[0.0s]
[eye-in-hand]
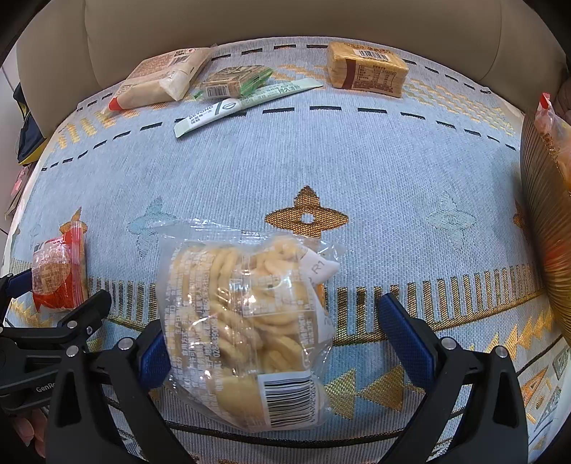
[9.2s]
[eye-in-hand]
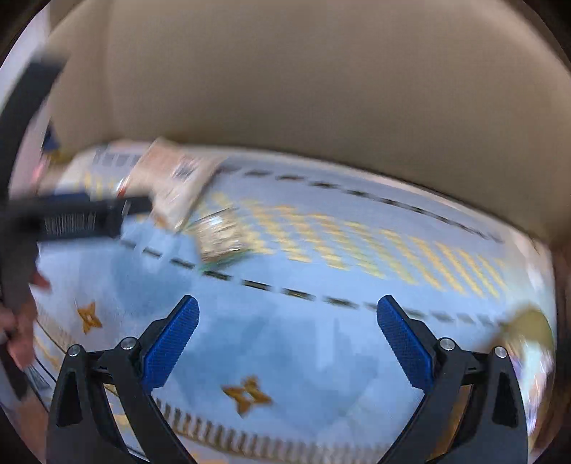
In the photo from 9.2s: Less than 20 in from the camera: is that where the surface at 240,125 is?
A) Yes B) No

A)

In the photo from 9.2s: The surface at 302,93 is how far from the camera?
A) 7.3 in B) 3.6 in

A)

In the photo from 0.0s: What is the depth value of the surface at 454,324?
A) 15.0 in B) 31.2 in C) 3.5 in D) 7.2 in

C)

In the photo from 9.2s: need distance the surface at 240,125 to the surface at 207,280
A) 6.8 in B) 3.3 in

A)

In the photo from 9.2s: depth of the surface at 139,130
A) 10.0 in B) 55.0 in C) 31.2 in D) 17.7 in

A)

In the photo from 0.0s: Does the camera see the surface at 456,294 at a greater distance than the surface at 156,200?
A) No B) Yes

A)

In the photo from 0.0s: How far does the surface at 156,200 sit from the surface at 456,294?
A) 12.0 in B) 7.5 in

B)

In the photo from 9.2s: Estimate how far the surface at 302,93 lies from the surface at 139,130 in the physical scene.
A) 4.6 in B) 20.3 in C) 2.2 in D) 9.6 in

D)

